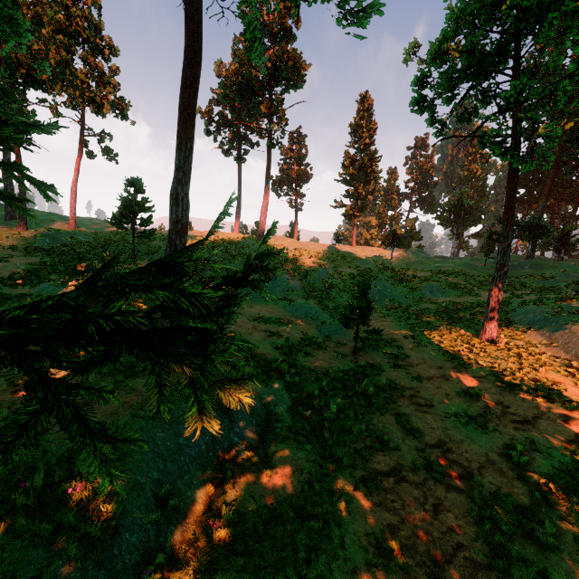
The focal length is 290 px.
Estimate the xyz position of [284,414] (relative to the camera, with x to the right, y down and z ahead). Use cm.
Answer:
(-14, 361, 835)

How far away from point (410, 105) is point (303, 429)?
58.2 ft

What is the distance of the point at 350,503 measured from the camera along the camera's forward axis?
5805 mm

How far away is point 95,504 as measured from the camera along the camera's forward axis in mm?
4496

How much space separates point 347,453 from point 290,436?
1.48 m

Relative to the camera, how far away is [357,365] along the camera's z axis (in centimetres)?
1235

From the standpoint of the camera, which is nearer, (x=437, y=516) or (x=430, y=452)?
(x=437, y=516)

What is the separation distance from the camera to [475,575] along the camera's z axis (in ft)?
16.0

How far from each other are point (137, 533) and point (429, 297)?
24.4m

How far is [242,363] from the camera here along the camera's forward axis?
3.24 meters

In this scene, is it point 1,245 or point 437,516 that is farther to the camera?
point 1,245

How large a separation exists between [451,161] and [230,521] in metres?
86.2

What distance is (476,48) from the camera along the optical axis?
1314cm

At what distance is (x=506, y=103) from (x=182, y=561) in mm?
18616

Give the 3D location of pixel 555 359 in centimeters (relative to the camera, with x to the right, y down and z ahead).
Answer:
(1247, 329, 1359)

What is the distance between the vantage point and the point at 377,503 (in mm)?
5906

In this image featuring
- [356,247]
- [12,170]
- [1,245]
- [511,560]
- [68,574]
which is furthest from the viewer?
[356,247]

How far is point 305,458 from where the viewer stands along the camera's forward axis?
6.91 metres

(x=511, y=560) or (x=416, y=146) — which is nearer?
(x=511, y=560)

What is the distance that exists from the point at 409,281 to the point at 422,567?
23.8 meters

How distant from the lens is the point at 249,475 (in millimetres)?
6352

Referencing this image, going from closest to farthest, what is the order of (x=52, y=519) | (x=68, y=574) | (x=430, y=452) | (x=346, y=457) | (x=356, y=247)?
1. (x=68, y=574)
2. (x=52, y=519)
3. (x=346, y=457)
4. (x=430, y=452)
5. (x=356, y=247)

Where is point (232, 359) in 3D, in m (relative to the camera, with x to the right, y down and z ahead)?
(-0.62, 0.77, 3.20)
